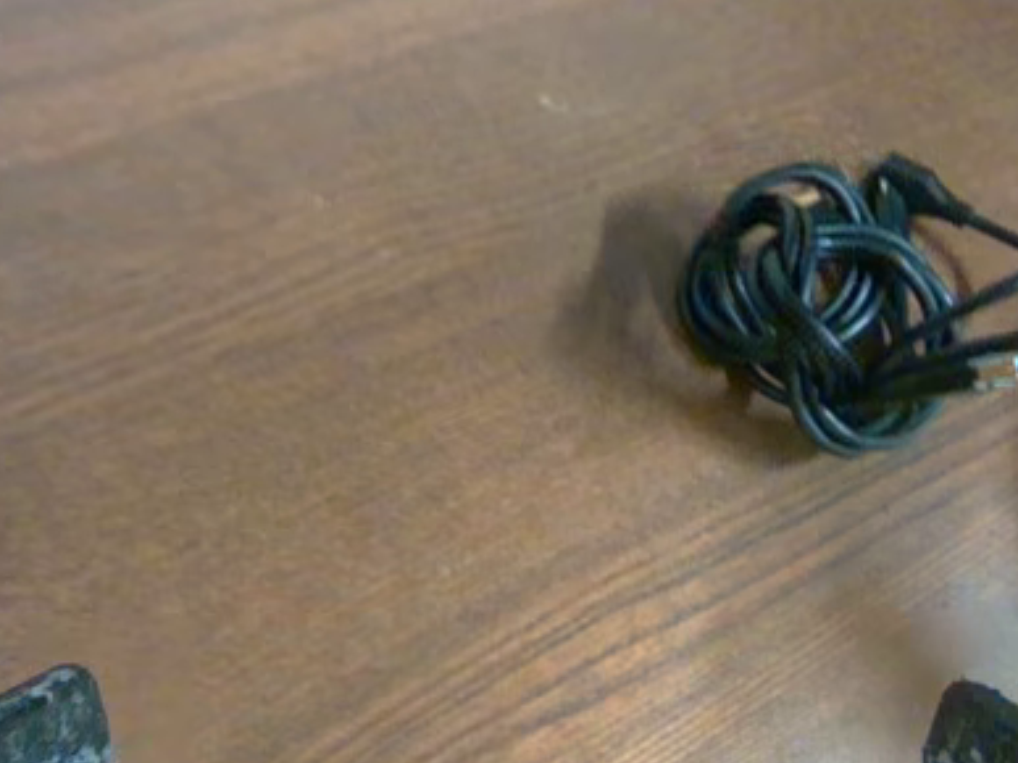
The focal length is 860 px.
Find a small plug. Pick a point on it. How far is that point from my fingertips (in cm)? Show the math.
Where the fingertips would meet: pixel (524, 722), depth ≈ 9.5 cm
Small plug: pixel (908, 177), depth ≈ 36.2 cm
Forward = object depth - fingertip depth = 36.2 - 9.5 = 26.7 cm
Right of the fingertips ≈ 16.1 cm
Down from the fingertips ≈ -13.7 cm
Distance = √(forward² + right² + down²) = √(26.7² + 16.1² + (-13.7)²) = 34.1 cm
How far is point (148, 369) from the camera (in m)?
0.290
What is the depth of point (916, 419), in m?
0.309
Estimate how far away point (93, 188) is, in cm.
31.6
